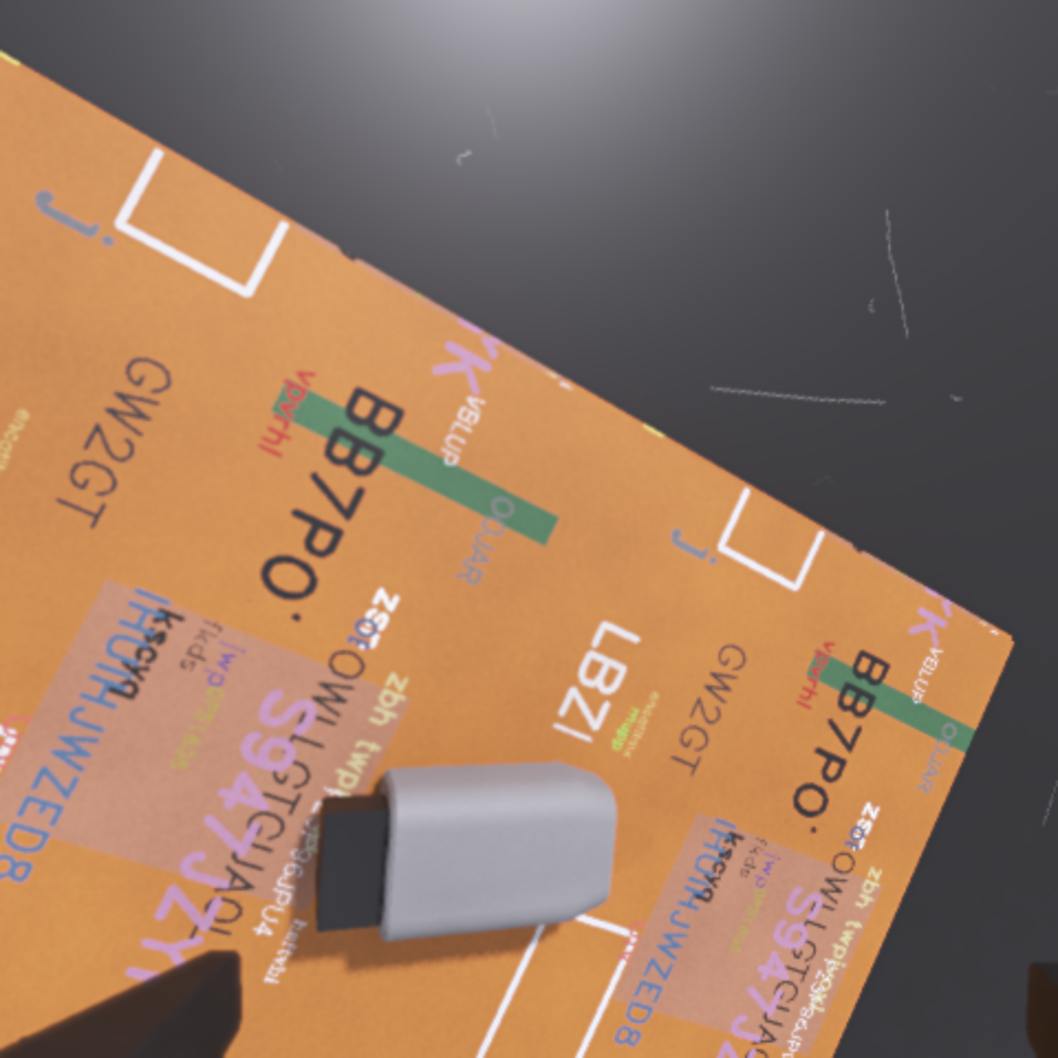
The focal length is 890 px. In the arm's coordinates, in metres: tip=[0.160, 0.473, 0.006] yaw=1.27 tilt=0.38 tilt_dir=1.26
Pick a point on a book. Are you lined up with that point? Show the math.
Book: pixel (340, 602)
Spot straight below the gripper: (517, 812)
Gap right in the picture ≈ -0.023 m
Gap up in the picture ≈ 0.030 m
Picture right, in the arm's axes = (cos(yaw), sin(yaw)) = (cos(1.27), sin(1.27)) = (0.296, 0.955)
Picture up, in the arm's axes = (-sin(yaw), cos(yaw)) = (-0.955, 0.296)
Move = gap right * picture right + gap up * picture up = -0.023 * (0.296, 0.955) + 0.030 * (-0.955, 0.296) = (-0.035, -0.013) m
New position = tip + move = (0.160, 0.473) + (-0.035, -0.013) = (0.125, 0.460) m
Length of the move = sqrt((-0.035)^2 + (-0.013)^2) = 0.037 m
Lined up (within 0.02 m)? 0.037 >= 0.02, so no
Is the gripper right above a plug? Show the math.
Plug: pixel (466, 849)
Spot straight below the gripper: (517, 812)
Gap right in the picture ≈ -0.007 m
Gap up in the picture ≈ -0.004 m
Picture right, in the arm's axes = (cos(yaw), sin(yaw)) = (cos(1.27), sin(1.27)) = (0.296, 0.955)
Picture up, in the arm's axes = (-sin(yaw), cos(yaw)) = (-0.955, 0.296)
Move = gap right * picture right + gap up * picture up = -0.007 * (0.296, 0.955) + (-0.004) * (-0.955, 0.296) = (0.002, -0.008) m
New position = tip + move = (0.160, 0.473) + (0.002, -0.008) = (0.162, 0.465) m
Length of the move = sqrt(0.002^2 + (-0.008)^2) = 0.008 m
Lined up (within 0.02 m)? 0.008 < 0.02, so yes
